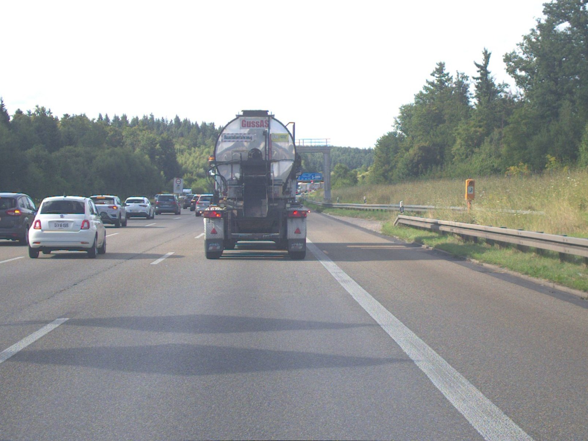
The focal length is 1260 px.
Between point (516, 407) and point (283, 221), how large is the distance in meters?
20.7

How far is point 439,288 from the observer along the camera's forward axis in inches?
819

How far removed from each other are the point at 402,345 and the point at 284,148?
695 inches

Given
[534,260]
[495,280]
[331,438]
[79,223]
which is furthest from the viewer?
[79,223]

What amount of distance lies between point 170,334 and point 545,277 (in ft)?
36.2

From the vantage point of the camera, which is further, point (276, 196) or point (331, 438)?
point (276, 196)

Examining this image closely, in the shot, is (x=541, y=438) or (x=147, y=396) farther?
(x=147, y=396)

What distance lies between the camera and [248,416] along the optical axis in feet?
28.5

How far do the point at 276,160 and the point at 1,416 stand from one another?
21.5 meters

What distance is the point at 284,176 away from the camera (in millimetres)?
30084

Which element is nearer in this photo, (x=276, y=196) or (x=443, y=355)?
(x=443, y=355)

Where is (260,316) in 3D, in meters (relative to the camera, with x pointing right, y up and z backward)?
(-0.43, -1.20, -15.91)

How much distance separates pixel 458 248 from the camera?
33.8 m

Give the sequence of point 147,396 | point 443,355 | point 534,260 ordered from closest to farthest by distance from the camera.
point 147,396 < point 443,355 < point 534,260

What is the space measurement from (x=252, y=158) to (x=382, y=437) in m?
22.2

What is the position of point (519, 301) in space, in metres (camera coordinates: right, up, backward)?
(3.28, -1.17, -18.34)

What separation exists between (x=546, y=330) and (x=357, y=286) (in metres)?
6.90

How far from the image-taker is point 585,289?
20.1m

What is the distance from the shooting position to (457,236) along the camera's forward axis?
38.9 metres

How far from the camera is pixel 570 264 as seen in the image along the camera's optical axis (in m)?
23.6

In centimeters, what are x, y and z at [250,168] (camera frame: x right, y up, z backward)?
(-103, 123, -3007)

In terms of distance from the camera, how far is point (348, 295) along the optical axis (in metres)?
19.2

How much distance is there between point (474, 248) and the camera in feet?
107
